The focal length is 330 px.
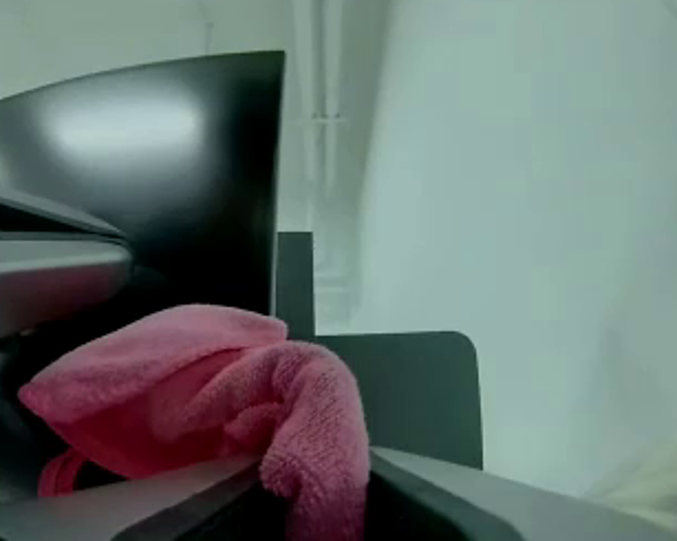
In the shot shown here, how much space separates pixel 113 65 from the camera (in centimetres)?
215.8

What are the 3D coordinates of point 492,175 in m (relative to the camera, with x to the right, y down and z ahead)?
(0.333, -0.206, 0.678)

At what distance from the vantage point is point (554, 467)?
426 millimetres

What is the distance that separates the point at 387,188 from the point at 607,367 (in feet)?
5.38

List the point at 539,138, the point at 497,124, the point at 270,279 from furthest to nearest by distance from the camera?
the point at 497,124
the point at 539,138
the point at 270,279

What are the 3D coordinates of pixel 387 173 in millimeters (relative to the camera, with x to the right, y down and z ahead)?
(281, -561, 1887)

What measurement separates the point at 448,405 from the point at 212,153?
0.818ft

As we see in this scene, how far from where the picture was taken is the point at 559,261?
462mm

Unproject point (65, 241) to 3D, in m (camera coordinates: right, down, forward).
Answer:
(-0.109, -0.013, 0.110)

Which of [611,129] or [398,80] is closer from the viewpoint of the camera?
[611,129]

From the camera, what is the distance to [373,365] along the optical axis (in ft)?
0.84

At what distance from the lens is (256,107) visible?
0.705 ft

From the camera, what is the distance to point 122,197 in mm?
185

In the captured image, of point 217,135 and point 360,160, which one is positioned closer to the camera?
point 217,135

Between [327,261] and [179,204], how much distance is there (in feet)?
9.65

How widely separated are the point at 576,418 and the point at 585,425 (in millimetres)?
20

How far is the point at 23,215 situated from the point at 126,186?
0.08 m

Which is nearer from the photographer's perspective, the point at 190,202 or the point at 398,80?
the point at 190,202

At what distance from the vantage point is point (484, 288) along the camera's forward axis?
2.398 ft

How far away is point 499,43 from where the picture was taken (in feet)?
1.89

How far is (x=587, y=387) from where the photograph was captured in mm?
383

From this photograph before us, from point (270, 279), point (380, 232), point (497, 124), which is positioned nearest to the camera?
point (270, 279)

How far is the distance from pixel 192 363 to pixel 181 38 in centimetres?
286.9
